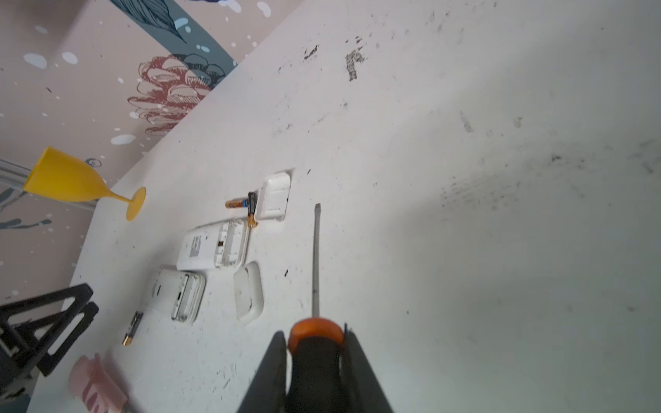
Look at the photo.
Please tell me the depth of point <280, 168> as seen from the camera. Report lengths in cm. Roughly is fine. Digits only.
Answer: 32
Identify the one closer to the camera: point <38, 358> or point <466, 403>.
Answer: point <466, 403>
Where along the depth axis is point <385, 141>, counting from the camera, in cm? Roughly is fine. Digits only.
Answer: 25
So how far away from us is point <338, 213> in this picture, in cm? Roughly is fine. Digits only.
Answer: 25
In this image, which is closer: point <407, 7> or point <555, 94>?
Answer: point <555, 94>
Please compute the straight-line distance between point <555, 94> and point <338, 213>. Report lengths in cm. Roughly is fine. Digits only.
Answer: 18
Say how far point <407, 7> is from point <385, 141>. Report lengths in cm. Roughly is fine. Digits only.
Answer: 16
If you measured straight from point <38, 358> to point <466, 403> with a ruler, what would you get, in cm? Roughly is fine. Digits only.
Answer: 35
